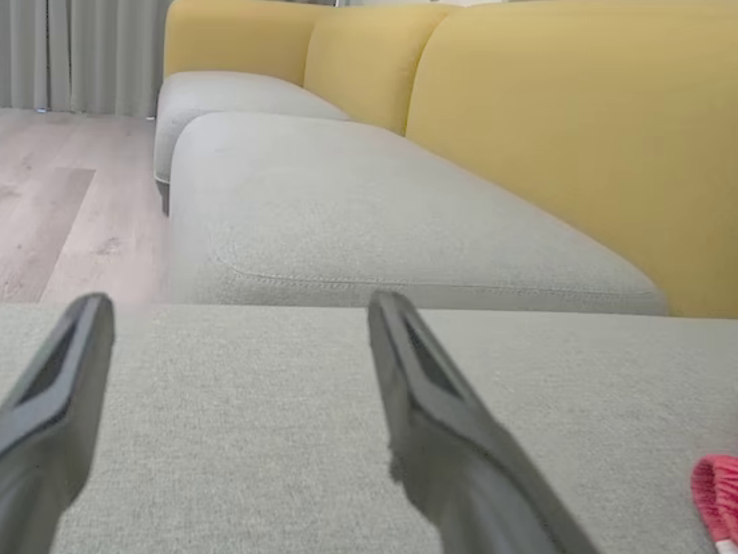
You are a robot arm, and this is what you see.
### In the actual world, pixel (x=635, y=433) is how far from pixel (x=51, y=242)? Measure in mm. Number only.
1499

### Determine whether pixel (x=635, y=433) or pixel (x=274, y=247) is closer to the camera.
pixel (x=635, y=433)

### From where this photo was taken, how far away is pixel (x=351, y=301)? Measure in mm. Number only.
712

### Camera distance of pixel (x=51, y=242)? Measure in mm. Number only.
1546

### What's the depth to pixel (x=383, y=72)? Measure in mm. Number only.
1923

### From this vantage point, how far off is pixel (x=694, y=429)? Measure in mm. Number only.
415

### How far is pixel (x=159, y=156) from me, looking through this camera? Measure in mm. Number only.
1837

